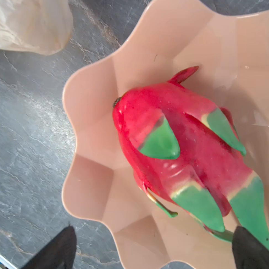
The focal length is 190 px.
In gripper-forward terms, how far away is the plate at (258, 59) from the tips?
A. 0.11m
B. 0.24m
A.
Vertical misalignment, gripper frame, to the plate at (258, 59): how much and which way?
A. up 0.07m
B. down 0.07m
A.
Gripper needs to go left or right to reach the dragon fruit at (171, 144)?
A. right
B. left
A.
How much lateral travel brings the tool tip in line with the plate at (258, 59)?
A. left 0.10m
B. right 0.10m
B.
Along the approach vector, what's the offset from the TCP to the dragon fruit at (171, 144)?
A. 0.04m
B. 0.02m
A.
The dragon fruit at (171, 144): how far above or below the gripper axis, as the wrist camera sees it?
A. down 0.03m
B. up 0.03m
B.
